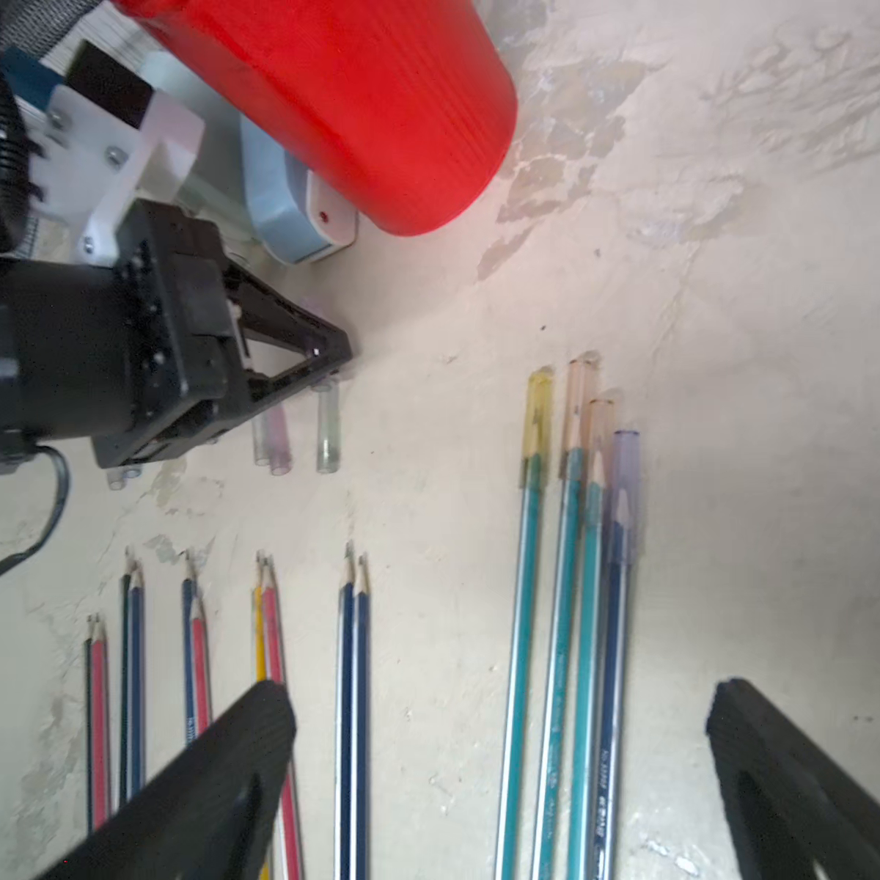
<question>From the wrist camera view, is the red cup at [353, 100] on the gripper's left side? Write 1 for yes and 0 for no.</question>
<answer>1</answer>
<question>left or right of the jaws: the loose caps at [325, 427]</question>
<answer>From the hand's current position, the loose caps at [325, 427] are to the left.</answer>
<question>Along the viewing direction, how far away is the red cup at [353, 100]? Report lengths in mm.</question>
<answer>The red cup at [353, 100] has a depth from the camera of 207 millimetres.</answer>
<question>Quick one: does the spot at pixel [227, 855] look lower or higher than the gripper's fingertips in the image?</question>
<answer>The spot at pixel [227, 855] is lower in the image.</answer>
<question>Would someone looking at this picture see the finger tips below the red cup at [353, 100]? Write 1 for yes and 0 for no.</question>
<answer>1.</answer>
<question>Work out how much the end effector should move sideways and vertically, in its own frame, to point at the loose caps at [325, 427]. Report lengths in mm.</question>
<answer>The sideways and vertical offset from the gripper's axis to the loose caps at [325, 427] is 98 millimetres left and 30 millimetres down.</answer>
